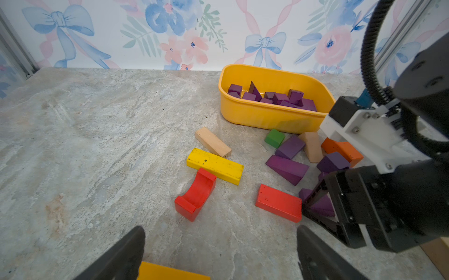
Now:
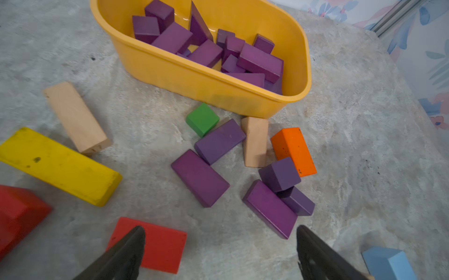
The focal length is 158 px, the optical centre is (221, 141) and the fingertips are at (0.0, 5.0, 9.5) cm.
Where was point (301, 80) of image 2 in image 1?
[330, 106]
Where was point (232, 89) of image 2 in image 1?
[292, 115]
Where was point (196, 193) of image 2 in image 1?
[288, 176]
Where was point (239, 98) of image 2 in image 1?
[296, 120]
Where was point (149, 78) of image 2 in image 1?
[240, 120]
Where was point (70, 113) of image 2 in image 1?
[211, 140]
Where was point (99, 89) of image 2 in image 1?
[214, 130]
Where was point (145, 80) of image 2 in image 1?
[236, 122]
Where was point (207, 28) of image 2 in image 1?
[259, 92]
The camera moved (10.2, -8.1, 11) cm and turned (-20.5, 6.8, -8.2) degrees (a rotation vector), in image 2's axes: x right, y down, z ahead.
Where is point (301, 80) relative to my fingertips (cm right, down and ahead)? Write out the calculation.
Same point in image 1: (330, 106)
Lens distortion: small
Corrected for the turn = (330, 106) rotated by (20.5, -6.8, 8.2) degrees = (324, 61)
Parallax in x = 324 - 301 = 23 px
Pixels from centre = 324 - 221 = 103 px
Depth = (focal length * move right - pixels from centre * move ahead) / parallax = (158 * 10.2 - 103 * 11) / 23 = (1611.6 - 1133) / 23 = 478.6 / 23 = 20.8 cm
Right of the camera: about 10.5 cm
Down from the camera: about -7.7 cm
Offset = (right, down, depth) - fingertips = (10.5, -7.7, 20.8) - (0.0, 5.0, 9.5) = (10.5, -12.7, 11.3) cm
Between the fingers? no
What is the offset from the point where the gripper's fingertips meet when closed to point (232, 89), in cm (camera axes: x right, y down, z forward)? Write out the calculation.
Same point in image 1: (292, 115)
Lens distortion: small
Corrected for the turn = (292, 115) rotated by (20.5, -6.8, 8.2) degrees = (285, 64)
Parallax in x = 285 - 232 = 53 px
Pixels from centre = 285 - 221 = 64 px
Depth = (focal length * move right - pixels from centre * move ahead) / parallax = (158 * 10.2 - 64 * 11) / 53 = (1611.6 - 704) / 53 = 907.6 / 53 = 17.1 cm
Right of the camera: about 1.2 cm
Down from the camera: about -5.3 cm
Offset = (right, down, depth) - fingertips = (1.2, -5.3, 17.1) - (0.0, 5.0, 9.5) = (1.2, -10.3, 7.6) cm
Between the fingers? no
